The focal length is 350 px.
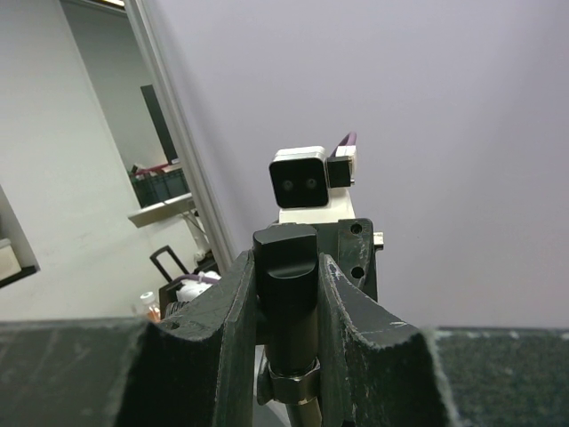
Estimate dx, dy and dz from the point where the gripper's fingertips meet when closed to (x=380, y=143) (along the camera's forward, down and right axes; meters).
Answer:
(0.438, -0.144, 0.151)

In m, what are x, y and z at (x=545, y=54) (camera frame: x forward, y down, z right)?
(0.477, -0.226, 0.350)

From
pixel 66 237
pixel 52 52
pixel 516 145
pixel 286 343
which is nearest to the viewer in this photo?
pixel 286 343

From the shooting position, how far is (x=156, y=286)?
2751 mm

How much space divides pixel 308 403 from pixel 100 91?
10.296 ft

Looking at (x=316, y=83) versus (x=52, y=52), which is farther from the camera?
(x=52, y=52)

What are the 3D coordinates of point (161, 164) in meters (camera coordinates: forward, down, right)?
(3.121, -0.491, -1.165)

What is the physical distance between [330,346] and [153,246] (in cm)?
294.2

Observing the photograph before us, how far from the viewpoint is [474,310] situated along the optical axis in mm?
620

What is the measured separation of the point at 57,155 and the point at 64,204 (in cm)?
33.0

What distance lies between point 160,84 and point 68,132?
84.91 inches

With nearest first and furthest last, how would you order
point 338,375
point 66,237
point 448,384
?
point 448,384 < point 338,375 < point 66,237

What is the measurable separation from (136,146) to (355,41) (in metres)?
2.759

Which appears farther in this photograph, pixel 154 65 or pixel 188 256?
pixel 188 256

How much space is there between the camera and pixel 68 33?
2.524 m

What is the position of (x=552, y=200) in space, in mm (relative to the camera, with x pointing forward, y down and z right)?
(528, -28, 399)

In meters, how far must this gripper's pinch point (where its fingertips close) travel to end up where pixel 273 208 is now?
0.545

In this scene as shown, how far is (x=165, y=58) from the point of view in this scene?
676 millimetres

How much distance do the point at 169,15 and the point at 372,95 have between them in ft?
1.343

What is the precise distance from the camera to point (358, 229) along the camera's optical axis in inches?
9.20

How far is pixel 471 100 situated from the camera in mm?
522

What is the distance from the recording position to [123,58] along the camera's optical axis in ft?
9.602

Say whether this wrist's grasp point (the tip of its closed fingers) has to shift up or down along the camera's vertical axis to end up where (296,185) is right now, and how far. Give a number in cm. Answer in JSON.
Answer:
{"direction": "up", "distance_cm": 4.3}

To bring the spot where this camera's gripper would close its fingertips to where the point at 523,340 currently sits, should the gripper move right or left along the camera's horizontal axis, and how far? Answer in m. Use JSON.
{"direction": "right", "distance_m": 0.023}

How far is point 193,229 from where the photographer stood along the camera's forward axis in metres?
1.482

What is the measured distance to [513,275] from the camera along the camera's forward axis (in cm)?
57.9

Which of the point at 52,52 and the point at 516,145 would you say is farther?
the point at 52,52
